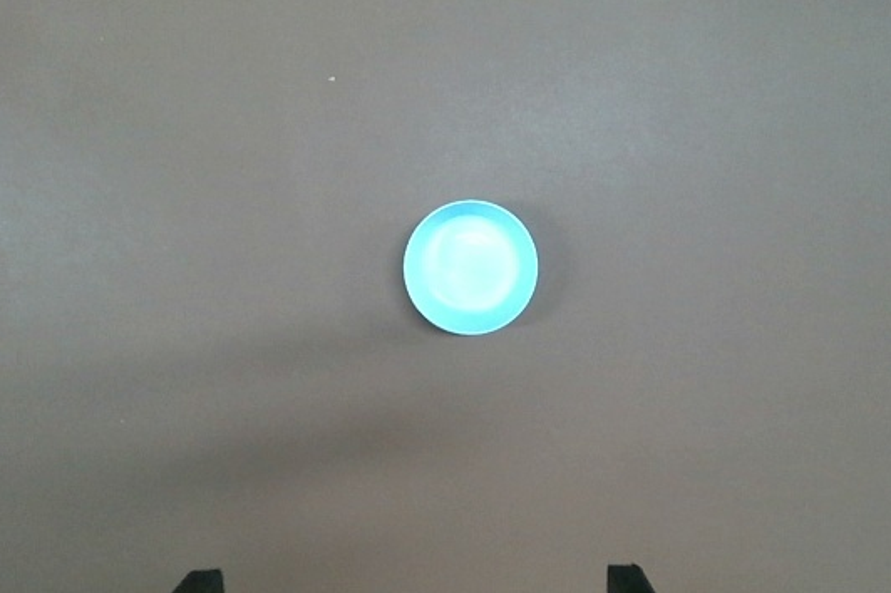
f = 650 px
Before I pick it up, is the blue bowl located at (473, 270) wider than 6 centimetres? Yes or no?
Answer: Yes
